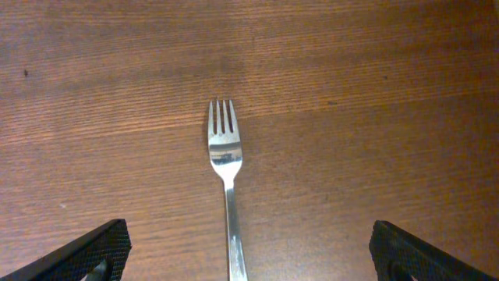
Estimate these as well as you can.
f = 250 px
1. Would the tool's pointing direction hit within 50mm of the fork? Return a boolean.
True
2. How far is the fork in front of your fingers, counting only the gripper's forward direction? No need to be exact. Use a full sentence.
The forward offset of the fork from the gripper's fingertips along the tool axis is 111mm.
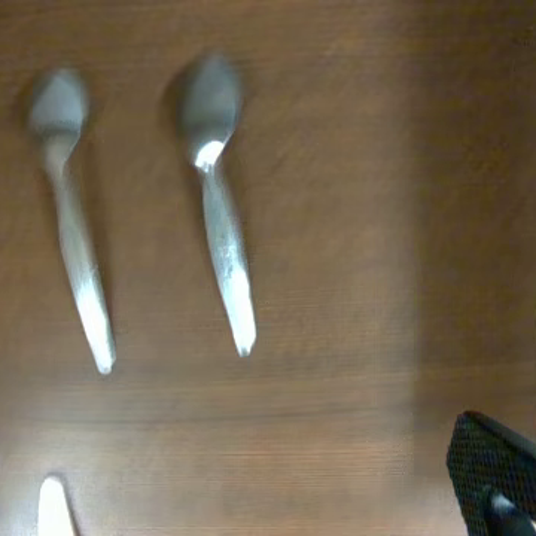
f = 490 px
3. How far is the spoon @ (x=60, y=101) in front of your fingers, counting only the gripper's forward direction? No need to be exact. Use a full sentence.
The forward offset of the spoon @ (x=60, y=101) from the gripper's fingertips along the tool axis is 154mm.
